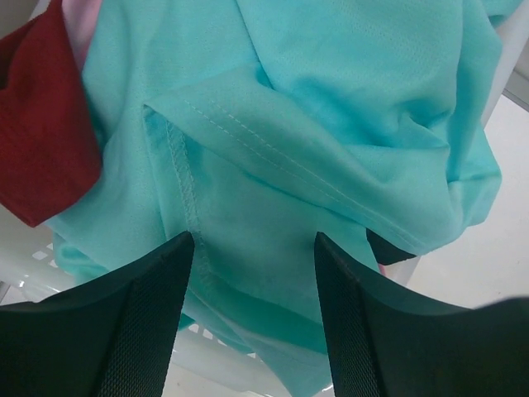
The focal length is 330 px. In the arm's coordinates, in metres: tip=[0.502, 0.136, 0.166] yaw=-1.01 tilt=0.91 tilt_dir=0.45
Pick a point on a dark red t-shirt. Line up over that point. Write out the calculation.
Dark red t-shirt: at (41, 141)
Going straight down, the gripper lands at: (251, 237)
Error right in the image ≈ -0.096 m
Error up in the image ≈ 0.044 m
Image right, in the arm's axes = (cos(yaw), sin(yaw)) = (cos(-1.01), sin(-1.01)) = (0.532, -0.847)
Image up, in the arm's axes = (-sin(yaw), cos(yaw)) = (0.847, 0.532)
Move = error right · image right + error up · image up = -0.096 · (0.532, -0.847) + 0.044 · (0.847, 0.532) = (-0.014, 0.105) m
Target = tip + move = (0.502, 0.136) + (-0.014, 0.105) = (0.488, 0.241) m
Distance to move = √((-0.014)² + 0.105²) = 0.106 m
Lined up before the move (within 0.02 m)? 0.106 ≥ 0.02, so no
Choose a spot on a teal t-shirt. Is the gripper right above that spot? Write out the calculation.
Teal t-shirt: at (331, 99)
Going straight down, the gripper lands at: (251, 237)
Error right in the image ≈ 0.031 m
Error up in the image ≈ 0.059 m
Image right, in the arm's axes = (cos(yaw), sin(yaw)) = (cos(-1.01), sin(-1.01)) = (0.532, -0.847)
Image up, in the arm's axes = (-sin(yaw), cos(yaw)) = (0.847, 0.532)
Move = error right · image right + error up · image up = 0.031 · (0.532, -0.847) + 0.059 · (0.847, 0.532) = (0.066, 0.005) m
Target = tip + move = (0.502, 0.136) + (0.066, 0.005) = (0.568, 0.141) m
Distance to move = √(0.066² + 0.005²) = 0.066 m
Lined up (within 0.02 m)? 0.066 ≥ 0.02, so no
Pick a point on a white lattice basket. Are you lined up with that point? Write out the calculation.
White lattice basket: at (33, 265)
Going straight down, the gripper lands at: (251, 237)
Error right in the image ≈ -0.120 m
Error up in the image ≈ -0.019 m
Image right, in the arm's axes = (cos(yaw), sin(yaw)) = (cos(-1.01), sin(-1.01)) = (0.532, -0.847)
Image up, in the arm's axes = (-sin(yaw), cos(yaw)) = (0.847, 0.532)
Move = error right · image right + error up · image up = -0.120 · (0.532, -0.847) + (-0.019) · (0.847, 0.532) = (-0.080, 0.092) m
Target = tip + move = (0.502, 0.136) + (-0.080, 0.092) = (0.422, 0.228) m
Distance to move = √((-0.080)² + 0.092²) = 0.122 m
Lined up (within 0.02 m)? 0.122 ≥ 0.02, so no
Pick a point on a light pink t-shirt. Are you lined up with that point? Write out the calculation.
Light pink t-shirt: at (81, 28)
Going straight down, the gripper lands at: (251, 237)
Error right in the image ≈ -0.086 m
Error up in the image ≈ 0.104 m
Image right, in the arm's axes = (cos(yaw), sin(yaw)) = (cos(-1.01), sin(-1.01)) = (0.532, -0.847)
Image up, in the arm's axes = (-sin(yaw), cos(yaw)) = (0.847, 0.532)
Move = error right · image right + error up · image up = -0.086 · (0.532, -0.847) + 0.104 · (0.847, 0.532) = (0.042, 0.128) m
Target = tip + move = (0.502, 0.136) + (0.042, 0.128) = (0.544, 0.264) m
Distance to move = √(0.042² + 0.128²) = 0.135 m
Lined up (within 0.02 m)? 0.135 ≥ 0.02, so no
